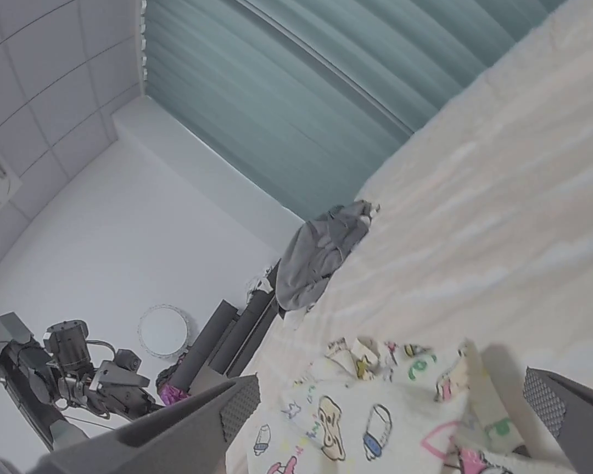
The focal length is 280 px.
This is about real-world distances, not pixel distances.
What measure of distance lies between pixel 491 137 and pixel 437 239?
211mm

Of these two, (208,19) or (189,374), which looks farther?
(189,374)

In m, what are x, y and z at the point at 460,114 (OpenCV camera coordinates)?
(0.449, -0.361, 0.679)

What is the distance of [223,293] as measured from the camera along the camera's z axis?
2.763 metres

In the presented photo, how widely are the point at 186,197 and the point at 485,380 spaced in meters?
3.013

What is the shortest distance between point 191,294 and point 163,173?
1218 mm

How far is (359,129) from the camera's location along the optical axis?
1730 millimetres

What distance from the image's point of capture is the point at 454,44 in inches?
40.37

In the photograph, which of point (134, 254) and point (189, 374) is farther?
point (134, 254)

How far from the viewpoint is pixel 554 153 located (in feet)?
0.640

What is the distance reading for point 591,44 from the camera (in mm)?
211

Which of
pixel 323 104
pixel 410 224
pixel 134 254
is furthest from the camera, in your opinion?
pixel 134 254

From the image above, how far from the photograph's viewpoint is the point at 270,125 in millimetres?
2179

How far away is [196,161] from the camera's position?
289.4cm

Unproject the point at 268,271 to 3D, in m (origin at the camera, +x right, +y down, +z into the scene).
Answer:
(-0.271, 0.332, 2.789)

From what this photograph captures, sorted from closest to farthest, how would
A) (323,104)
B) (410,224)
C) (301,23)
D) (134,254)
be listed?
1. (410,224)
2. (301,23)
3. (323,104)
4. (134,254)

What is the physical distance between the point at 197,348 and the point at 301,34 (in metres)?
2.467

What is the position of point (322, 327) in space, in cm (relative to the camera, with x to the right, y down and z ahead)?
(4.6, 18.0, 55.6)

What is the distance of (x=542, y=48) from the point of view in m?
0.394

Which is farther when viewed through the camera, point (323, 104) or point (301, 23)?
point (323, 104)

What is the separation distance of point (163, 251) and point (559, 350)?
3.036 metres

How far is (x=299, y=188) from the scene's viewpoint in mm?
2578

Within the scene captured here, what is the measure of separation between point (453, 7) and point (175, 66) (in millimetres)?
2327
